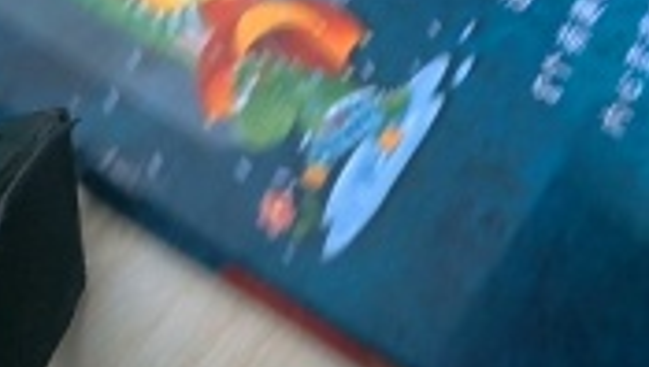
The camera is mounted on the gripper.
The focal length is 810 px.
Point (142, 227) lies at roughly 11 cm from the camera.
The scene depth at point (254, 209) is 11 cm.
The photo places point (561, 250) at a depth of 11 cm.
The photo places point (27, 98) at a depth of 10 cm.
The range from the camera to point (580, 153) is 11 cm.
